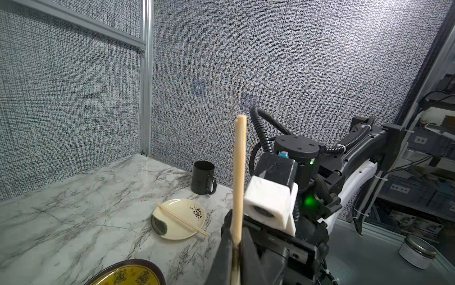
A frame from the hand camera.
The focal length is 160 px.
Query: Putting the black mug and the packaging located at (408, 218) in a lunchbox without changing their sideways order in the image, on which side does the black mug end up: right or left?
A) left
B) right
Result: A
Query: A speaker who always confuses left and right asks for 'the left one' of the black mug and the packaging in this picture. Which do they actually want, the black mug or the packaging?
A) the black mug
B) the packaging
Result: B
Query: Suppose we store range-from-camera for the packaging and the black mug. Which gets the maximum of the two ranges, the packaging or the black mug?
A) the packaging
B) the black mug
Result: A
